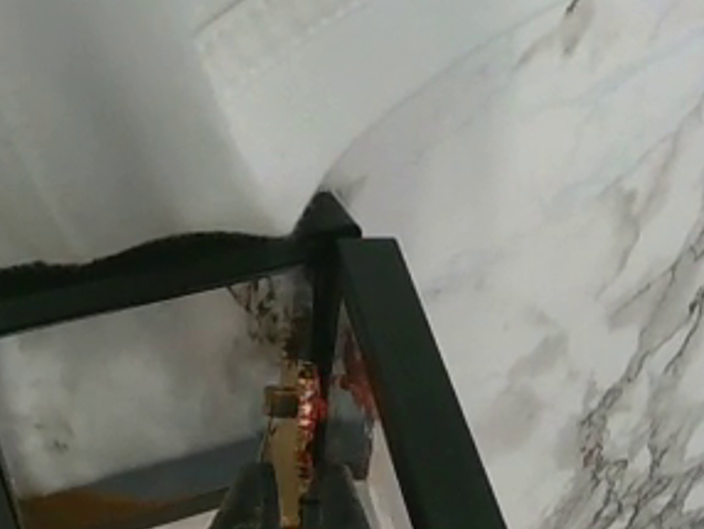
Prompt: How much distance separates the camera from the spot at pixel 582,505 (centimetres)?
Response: 29.1 centimetres

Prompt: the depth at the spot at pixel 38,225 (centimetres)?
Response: 12.5 centimetres

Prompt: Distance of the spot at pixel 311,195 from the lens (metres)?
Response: 0.149 metres

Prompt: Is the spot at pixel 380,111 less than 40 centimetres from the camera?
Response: yes

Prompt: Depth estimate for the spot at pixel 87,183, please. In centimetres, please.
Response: 12.4 centimetres

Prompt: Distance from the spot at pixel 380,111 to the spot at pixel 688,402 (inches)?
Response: 6.5 inches

